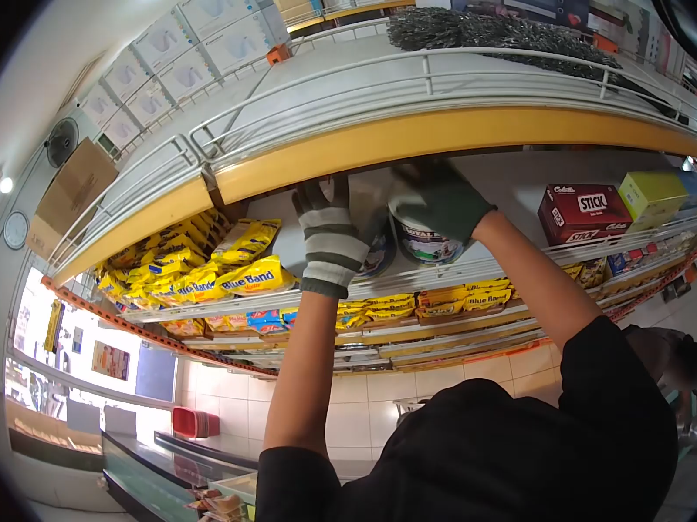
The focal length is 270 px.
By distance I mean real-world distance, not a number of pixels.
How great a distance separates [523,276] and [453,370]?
72.67 inches

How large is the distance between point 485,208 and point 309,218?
0.272 metres

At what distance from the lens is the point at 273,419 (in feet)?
1.007

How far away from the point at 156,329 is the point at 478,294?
4.257 ft

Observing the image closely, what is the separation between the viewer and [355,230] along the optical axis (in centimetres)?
40.0

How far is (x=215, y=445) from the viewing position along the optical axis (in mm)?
1877

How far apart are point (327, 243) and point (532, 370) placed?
2.102m

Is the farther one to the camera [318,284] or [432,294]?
[432,294]

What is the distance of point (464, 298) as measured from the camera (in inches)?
26.58

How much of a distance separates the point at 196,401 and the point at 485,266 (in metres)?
3.094

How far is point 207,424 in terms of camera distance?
1948 mm

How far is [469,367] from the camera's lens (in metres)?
1.874

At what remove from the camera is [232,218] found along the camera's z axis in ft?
2.535

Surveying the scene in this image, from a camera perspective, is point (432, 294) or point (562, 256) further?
point (432, 294)

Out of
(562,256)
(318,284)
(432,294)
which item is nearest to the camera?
(318,284)

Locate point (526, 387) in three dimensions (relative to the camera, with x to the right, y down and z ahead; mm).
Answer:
(1369, 984, 1564)

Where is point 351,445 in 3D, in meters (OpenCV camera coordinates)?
(-0.001, 1.334, 1.608)

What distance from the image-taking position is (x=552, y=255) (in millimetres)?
460

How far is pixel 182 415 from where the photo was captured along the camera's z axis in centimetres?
188.4

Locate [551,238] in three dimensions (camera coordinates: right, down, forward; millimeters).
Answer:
(434, -51, 453)

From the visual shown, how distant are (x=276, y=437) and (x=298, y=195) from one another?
0.359 meters

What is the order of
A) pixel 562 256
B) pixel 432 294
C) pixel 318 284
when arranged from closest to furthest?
pixel 318 284, pixel 562 256, pixel 432 294
